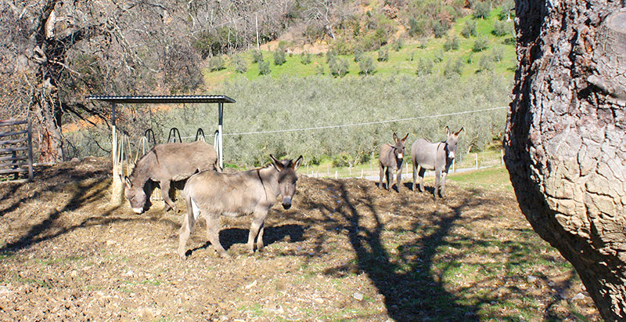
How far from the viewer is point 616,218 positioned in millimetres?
2121

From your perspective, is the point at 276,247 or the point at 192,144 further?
the point at 192,144

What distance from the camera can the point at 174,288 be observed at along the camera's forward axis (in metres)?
6.49

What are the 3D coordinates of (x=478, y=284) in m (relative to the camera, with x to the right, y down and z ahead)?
(2.42, 1.79, 6.94)

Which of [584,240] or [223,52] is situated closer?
[584,240]

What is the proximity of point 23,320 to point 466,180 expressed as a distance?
56.3ft

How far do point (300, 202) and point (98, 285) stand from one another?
246 inches

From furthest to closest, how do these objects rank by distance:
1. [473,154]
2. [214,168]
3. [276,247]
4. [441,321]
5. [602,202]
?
[473,154] > [214,168] > [276,247] > [441,321] > [602,202]

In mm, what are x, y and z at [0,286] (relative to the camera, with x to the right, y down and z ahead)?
(-4017, 1609, 6105)

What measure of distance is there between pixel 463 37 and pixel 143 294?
65434 millimetres

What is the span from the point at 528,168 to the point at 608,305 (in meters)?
0.93

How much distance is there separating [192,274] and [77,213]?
4.45 meters

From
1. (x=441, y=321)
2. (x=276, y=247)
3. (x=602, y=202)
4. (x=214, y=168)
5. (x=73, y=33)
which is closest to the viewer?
(x=602, y=202)

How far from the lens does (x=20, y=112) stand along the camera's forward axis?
14734mm

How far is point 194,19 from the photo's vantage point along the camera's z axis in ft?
47.1

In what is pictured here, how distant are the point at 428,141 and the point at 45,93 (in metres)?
11.9

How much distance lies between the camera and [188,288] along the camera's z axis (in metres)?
6.52

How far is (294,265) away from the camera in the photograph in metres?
7.62

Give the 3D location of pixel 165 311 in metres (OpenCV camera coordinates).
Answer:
(-1.80, 1.83, 5.80)

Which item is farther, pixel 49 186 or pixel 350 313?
pixel 49 186

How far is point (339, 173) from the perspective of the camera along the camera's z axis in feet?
95.4

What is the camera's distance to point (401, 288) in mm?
6793

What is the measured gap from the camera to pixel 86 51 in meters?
15.4
